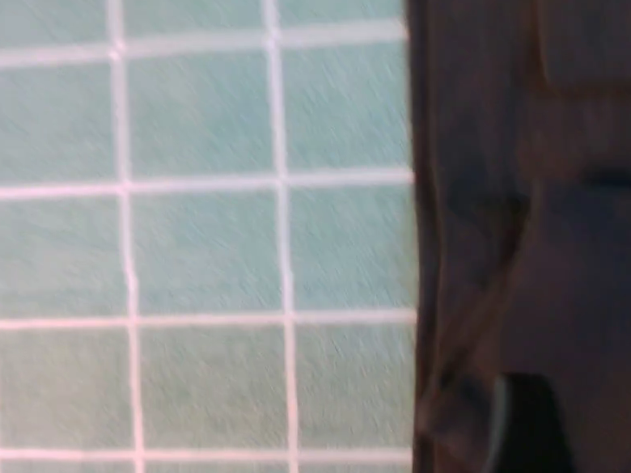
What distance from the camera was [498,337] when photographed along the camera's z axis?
0.196 m

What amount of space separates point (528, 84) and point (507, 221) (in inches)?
1.46

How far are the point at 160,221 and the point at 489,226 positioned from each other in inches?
3.76

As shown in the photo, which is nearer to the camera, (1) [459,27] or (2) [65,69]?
(1) [459,27]

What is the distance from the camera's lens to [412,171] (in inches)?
7.92

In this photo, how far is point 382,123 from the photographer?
0.666ft

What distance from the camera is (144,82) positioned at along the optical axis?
21.9 cm

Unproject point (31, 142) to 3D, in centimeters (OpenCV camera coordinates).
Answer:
(-8.3, -2.8, 22.8)

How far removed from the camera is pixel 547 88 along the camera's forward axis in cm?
19.0

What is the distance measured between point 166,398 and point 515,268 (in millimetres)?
109

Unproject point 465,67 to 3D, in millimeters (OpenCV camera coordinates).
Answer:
(41, -46, 196)

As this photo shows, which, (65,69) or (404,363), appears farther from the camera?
(65,69)

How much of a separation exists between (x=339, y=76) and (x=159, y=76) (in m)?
0.053

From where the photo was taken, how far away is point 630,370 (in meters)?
0.188

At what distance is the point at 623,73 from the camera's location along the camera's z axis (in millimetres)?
184

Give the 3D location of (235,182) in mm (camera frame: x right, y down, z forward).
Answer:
(-23, -16, 214)

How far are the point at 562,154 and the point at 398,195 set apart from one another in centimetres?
4.6

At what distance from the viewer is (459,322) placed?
0.652 ft

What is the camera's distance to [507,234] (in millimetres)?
194

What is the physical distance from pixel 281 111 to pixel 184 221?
4.3 cm

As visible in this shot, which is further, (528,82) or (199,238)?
(199,238)
